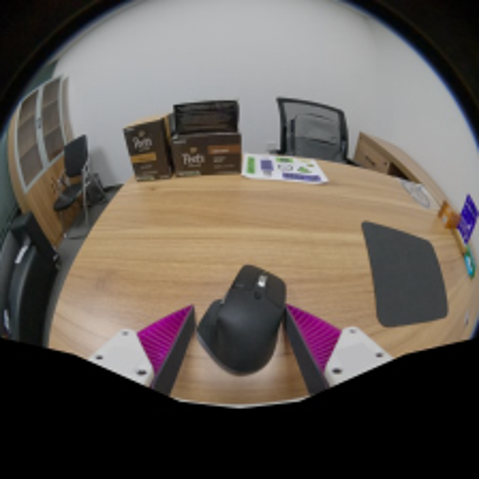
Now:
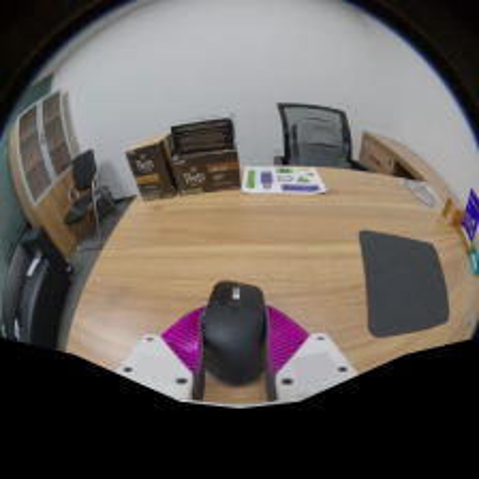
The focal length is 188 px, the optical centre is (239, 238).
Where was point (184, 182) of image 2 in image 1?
[182, 163]
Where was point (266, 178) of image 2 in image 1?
[266, 165]
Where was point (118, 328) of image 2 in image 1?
[105, 317]
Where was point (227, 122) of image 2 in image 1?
[234, 104]
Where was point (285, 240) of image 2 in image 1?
[289, 225]
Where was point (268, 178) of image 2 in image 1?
[268, 165]
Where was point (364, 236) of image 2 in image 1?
[367, 227]
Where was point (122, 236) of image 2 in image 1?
[113, 216]
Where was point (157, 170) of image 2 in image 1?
[155, 148]
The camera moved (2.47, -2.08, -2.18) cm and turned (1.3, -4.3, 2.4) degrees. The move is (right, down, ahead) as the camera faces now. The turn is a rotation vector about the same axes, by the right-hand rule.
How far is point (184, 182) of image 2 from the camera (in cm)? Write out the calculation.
In image 1: (182, 163)
Lens distortion: too large to triangulate
Depth ≈ 40.6 cm
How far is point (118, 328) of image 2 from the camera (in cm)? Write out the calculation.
In image 1: (105, 317)
Lens distortion: too large to triangulate
Depth ≈ 21.2 cm
